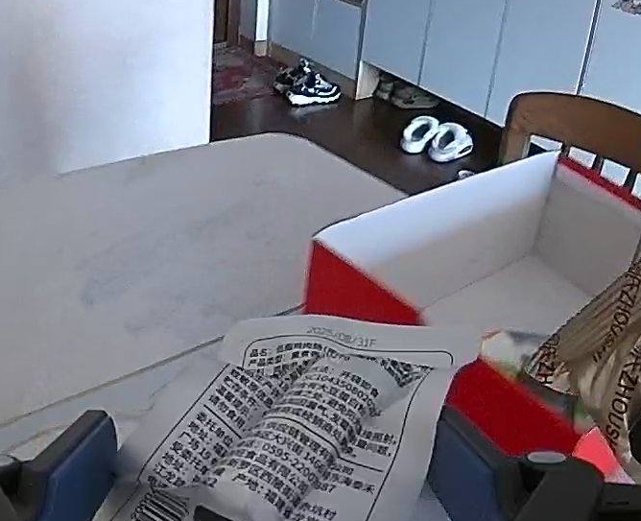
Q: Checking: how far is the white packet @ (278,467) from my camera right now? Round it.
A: Roughly 0.14 m.
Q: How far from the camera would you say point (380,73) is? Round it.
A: Roughly 2.94 m.
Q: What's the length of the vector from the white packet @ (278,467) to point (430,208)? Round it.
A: Roughly 0.39 m.
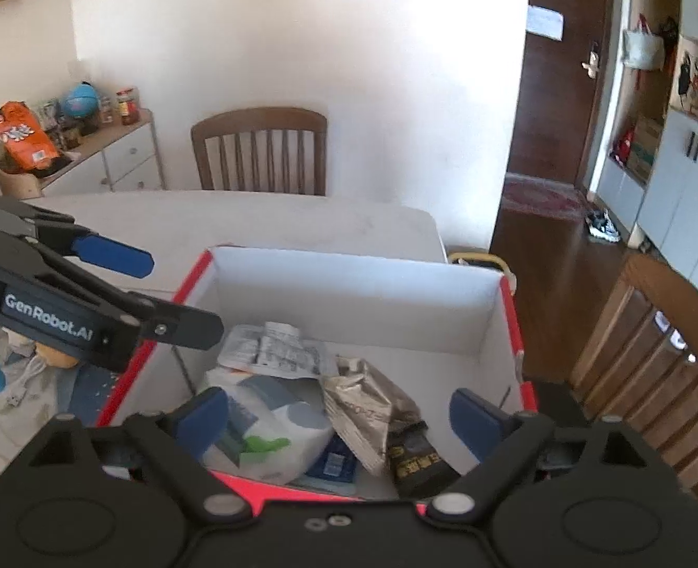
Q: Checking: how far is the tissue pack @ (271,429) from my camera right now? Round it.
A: Roughly 0.25 m.
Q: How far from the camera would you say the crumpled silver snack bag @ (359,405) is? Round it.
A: Roughly 0.28 m.
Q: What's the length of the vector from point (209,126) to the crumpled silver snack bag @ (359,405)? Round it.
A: Roughly 1.15 m.
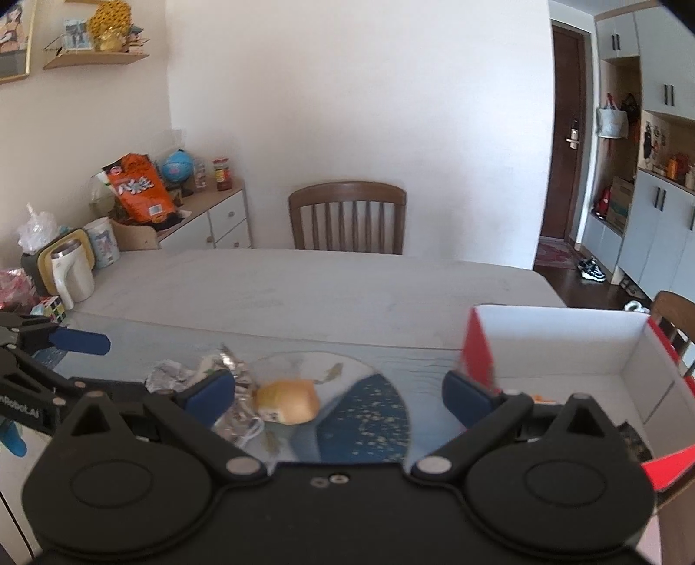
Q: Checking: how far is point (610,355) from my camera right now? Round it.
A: Roughly 0.33 m.
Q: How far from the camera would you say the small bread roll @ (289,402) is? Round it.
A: Roughly 0.31 m.
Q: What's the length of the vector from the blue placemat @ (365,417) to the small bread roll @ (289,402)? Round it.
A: Roughly 0.09 m.
